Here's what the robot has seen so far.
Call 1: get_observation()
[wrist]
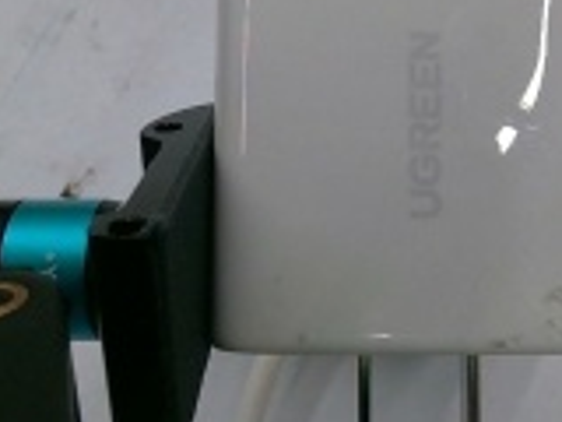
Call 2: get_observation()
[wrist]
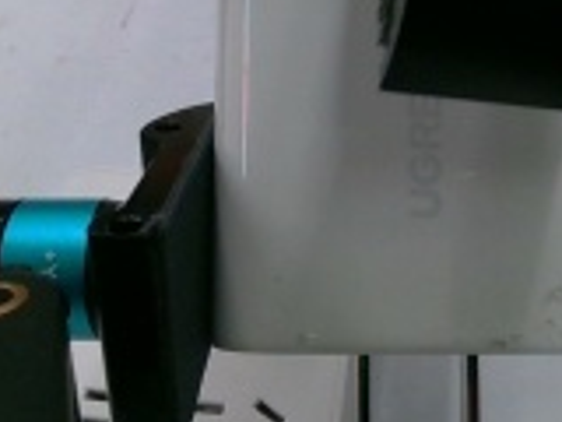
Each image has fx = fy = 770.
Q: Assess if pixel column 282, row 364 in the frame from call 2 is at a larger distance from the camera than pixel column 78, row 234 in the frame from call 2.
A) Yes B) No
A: A) Yes
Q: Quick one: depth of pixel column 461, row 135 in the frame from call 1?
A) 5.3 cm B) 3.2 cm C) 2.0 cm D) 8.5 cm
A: D) 8.5 cm
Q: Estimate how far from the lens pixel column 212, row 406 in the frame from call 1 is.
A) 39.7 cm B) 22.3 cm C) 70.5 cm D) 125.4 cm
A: B) 22.3 cm
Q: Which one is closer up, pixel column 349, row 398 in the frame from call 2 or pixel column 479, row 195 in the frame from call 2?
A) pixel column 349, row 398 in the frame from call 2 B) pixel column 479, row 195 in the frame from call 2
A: B) pixel column 479, row 195 in the frame from call 2
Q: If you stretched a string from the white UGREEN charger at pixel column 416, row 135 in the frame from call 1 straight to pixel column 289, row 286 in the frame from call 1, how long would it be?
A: 2.3 cm
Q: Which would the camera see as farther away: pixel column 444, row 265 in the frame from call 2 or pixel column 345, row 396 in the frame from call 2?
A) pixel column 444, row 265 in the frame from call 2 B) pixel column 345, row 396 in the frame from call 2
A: B) pixel column 345, row 396 in the frame from call 2
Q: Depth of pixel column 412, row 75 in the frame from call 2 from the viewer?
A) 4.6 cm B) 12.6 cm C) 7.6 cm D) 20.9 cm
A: C) 7.6 cm
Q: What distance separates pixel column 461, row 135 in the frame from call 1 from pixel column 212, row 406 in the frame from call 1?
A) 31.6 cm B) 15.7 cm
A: B) 15.7 cm
